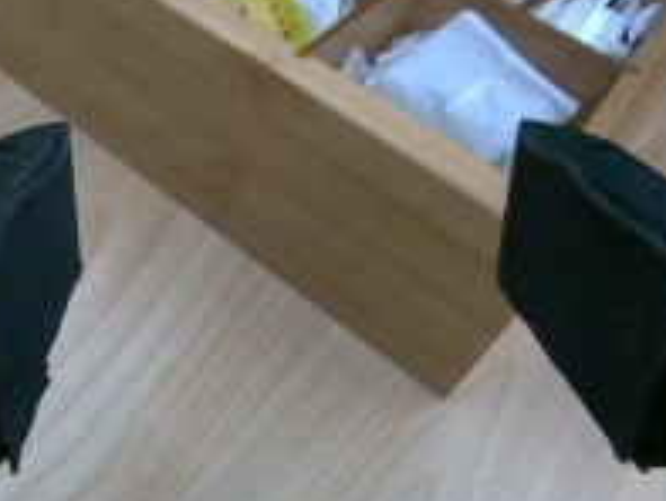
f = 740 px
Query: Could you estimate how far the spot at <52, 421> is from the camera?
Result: 19.1 centimetres
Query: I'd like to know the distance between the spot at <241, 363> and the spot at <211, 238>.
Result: 4.5 centimetres
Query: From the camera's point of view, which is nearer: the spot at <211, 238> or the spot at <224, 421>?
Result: The spot at <224, 421>
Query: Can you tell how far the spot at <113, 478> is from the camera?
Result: 18.6 centimetres
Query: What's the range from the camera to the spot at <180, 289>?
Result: 22.3 centimetres
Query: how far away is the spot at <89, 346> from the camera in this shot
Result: 20.5 centimetres
